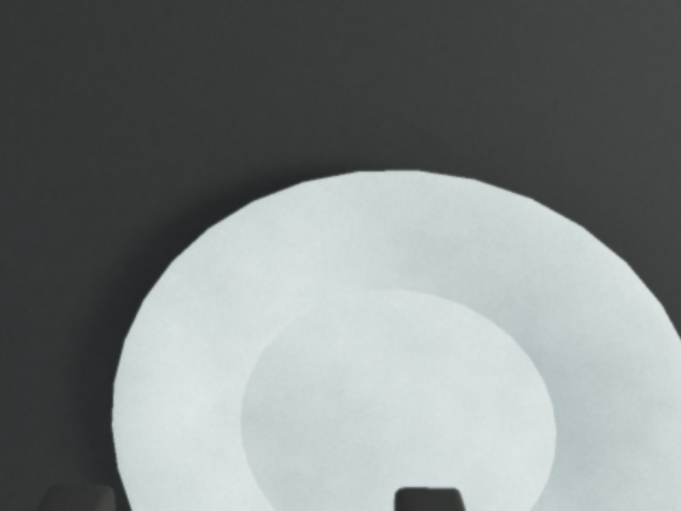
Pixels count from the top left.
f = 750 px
depth of the plate at (405, 361) = 21.6 centimetres
line length the plate at (405, 361) to the spot at pixel (33, 290) = 11.5 centimetres
depth to the spot at pixel (359, 14) = 19.2 centimetres
the spot at pixel (33, 290) z distance from camera = 22.6 centimetres
the spot at pixel (667, 410) distance from viewpoint = 20.1 centimetres
3D dist the spot at pixel (26, 43) to the spot at pixel (302, 361) = 11.9 centimetres
